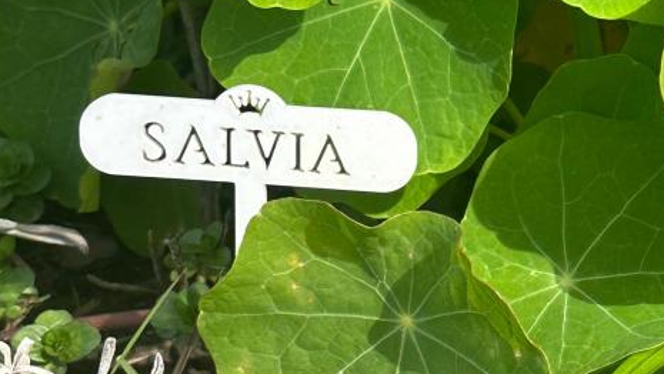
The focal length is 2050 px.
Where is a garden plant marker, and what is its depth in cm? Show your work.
Location: (249, 144)
Endpoints: (80, 130), (416, 159)
Size in pixels = sqrt((416 - 80)**2 + (159 - 130)**2) = 337 px
True size ~ 8.5 cm
Depth = focal length * true size / size in pixels = 2050 * 8.5 / 337 = 51.7 cm
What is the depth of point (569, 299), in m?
0.542
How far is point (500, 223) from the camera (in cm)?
54.5
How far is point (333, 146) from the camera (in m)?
0.523
